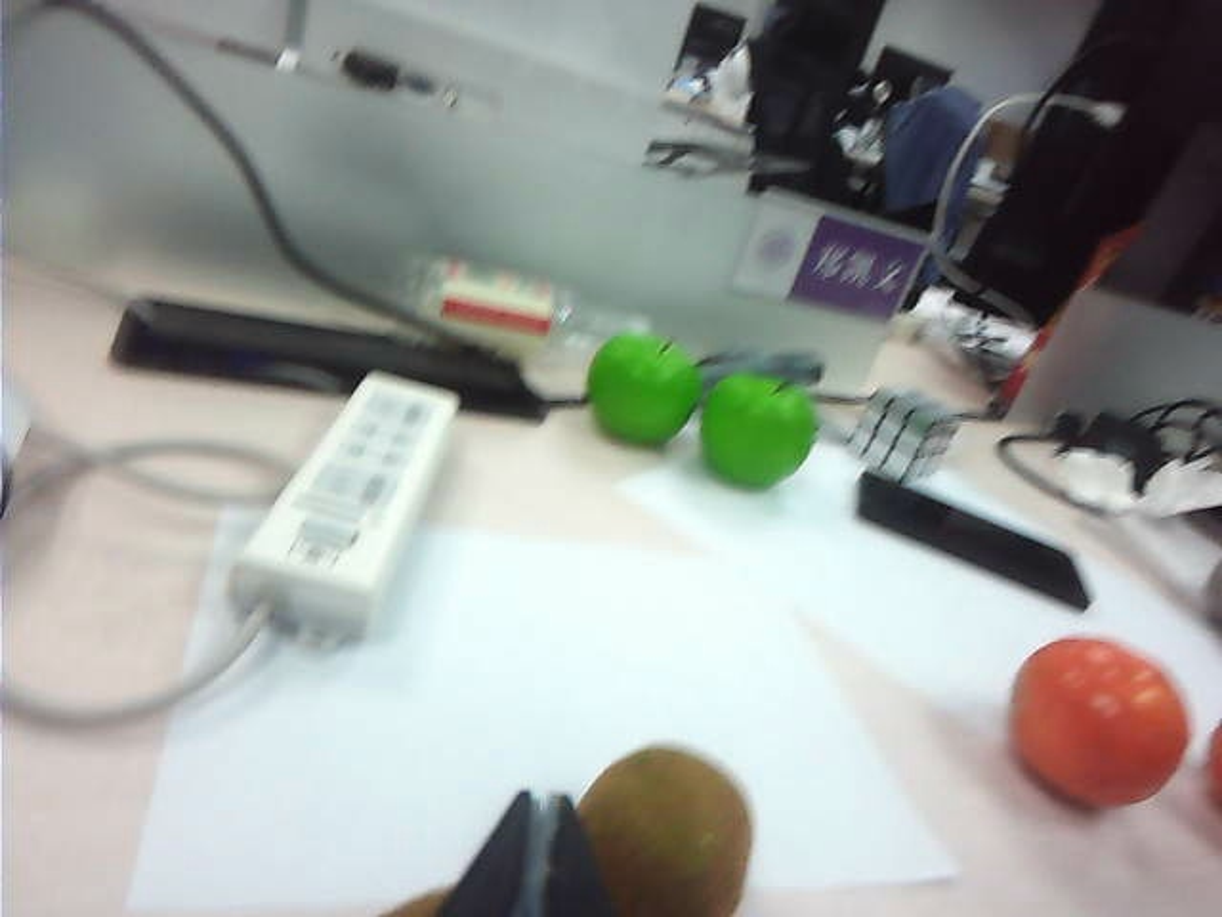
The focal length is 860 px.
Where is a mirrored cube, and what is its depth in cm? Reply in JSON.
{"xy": [905, 432], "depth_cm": 70.9}
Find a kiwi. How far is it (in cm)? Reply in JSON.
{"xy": [671, 831], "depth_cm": 26.5}
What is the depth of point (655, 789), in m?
0.28
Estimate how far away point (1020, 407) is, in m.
0.97
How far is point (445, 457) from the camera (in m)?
0.52
